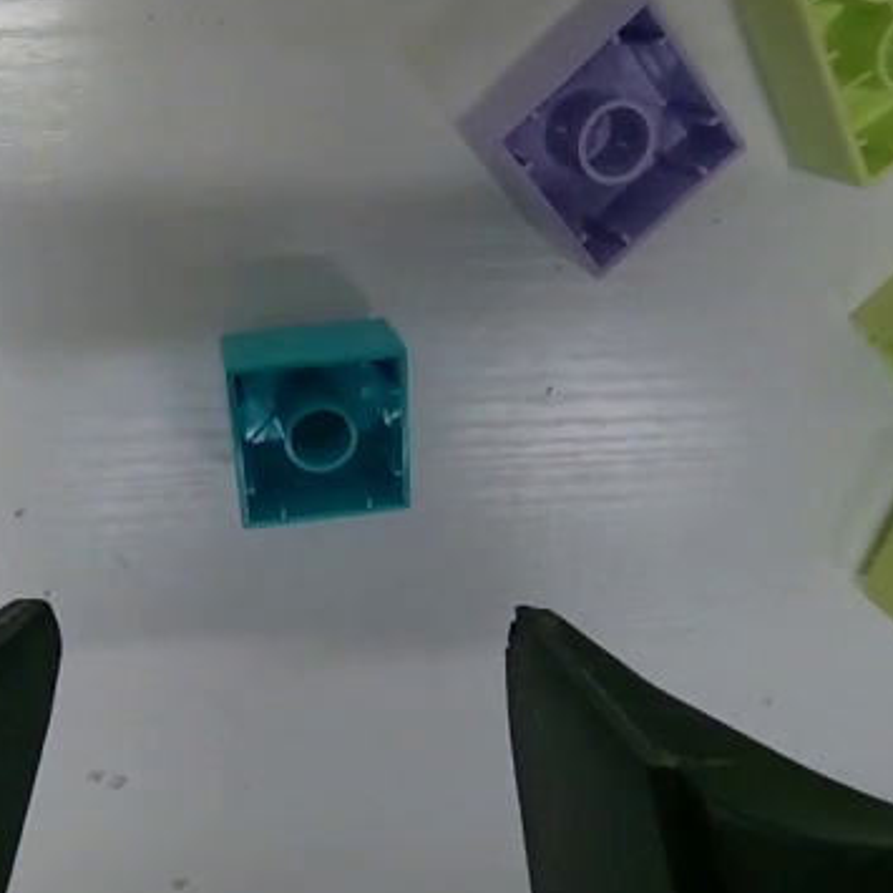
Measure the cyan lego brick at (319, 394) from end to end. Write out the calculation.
Physical size ~ 3.5 cm
Opposite edges: (311, 324), (333, 517)
Size in pixels = sqrt((333 - 311)**2 + (517 - 324)**2) = 194 px
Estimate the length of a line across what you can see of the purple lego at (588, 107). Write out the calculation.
Physical size ~ 3.6 cm
Opposite edges: (534, 46), (678, 208)
Size in pixels = sqrt((678 - 534)**2 + (208 - 46)**2) = 217 px
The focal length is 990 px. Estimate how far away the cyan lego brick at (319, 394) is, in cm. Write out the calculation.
Distance = focal length * physical size / size in pixels = 990 * 3.5 / 194 = 17.9 cm
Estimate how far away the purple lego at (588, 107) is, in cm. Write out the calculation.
Distance = focal length * physical size / size in pixels = 990 * 3.6 / 217 = 16.4 cm
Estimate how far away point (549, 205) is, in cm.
16.0
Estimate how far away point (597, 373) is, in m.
0.20
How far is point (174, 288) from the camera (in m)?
0.18
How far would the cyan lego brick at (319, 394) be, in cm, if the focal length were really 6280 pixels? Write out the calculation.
Distance = focal length * physical size / size in pixels = 6280 * 3.5 / 194 = 113.3 cm
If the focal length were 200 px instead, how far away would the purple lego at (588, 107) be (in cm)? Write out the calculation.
Distance = focal length * physical size / size in pixels = 200 * 3.6 / 217 = 3.3 cm
